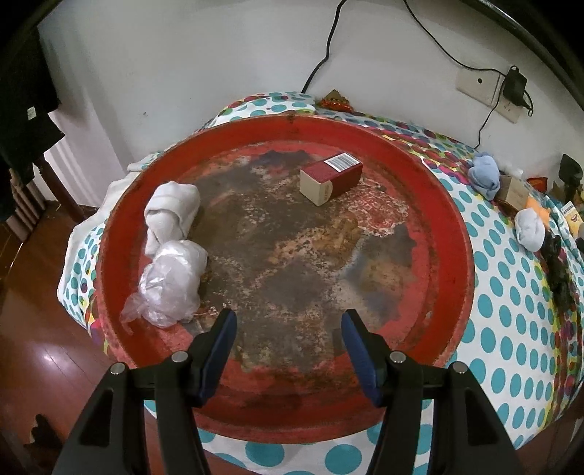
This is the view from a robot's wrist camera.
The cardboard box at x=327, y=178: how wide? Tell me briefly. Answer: Edge to edge, the cardboard box at x=327, y=178 spans 38 mm.
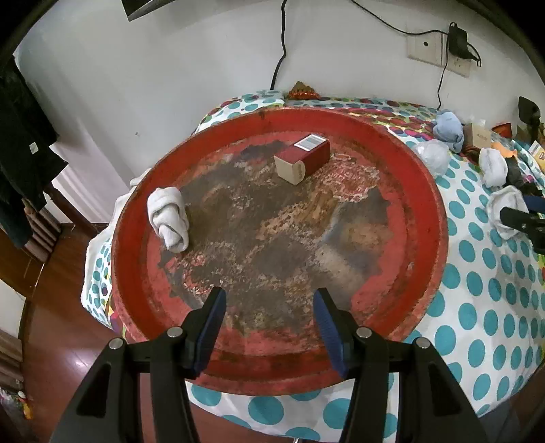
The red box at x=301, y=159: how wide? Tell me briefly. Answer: Edge to edge, the red box at x=301, y=159 spans 38 mm.
